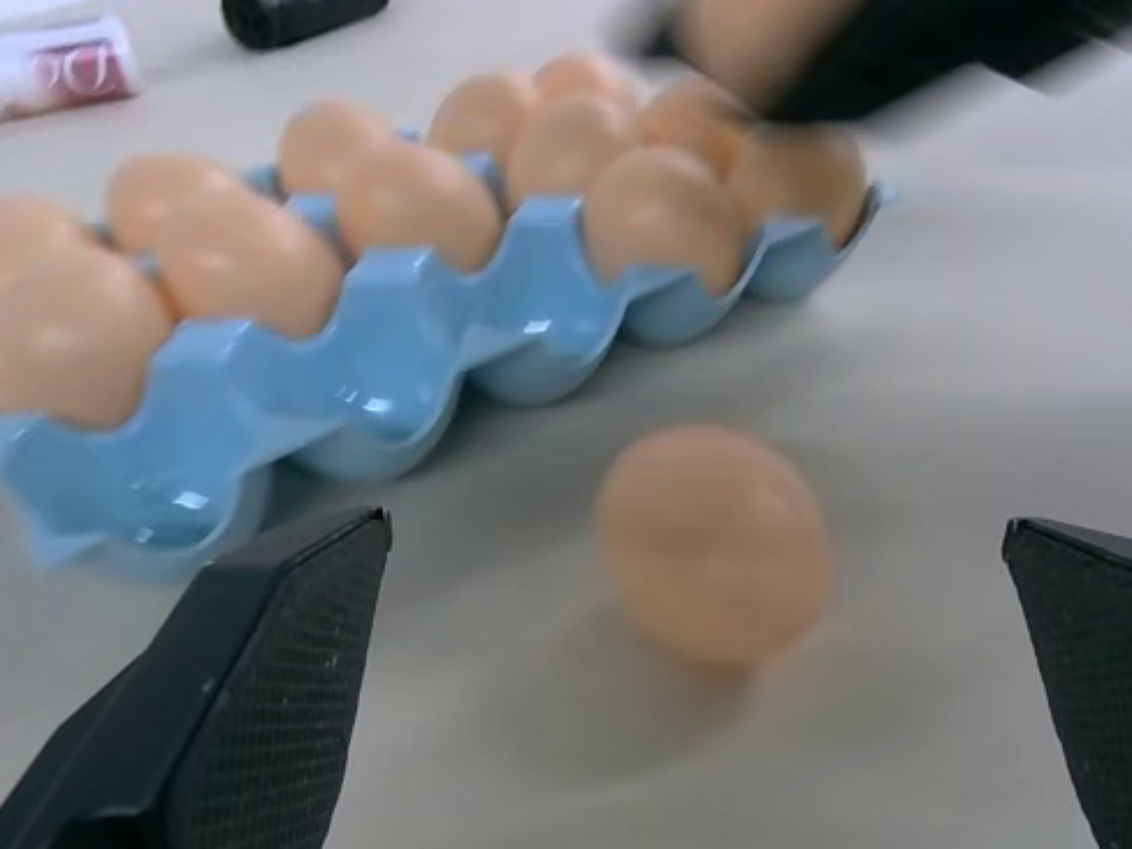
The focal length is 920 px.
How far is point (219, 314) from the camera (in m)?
0.215
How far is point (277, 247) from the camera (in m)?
0.220
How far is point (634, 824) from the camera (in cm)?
14.9
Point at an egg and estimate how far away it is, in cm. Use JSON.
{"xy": [710, 527], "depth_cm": 16.2}
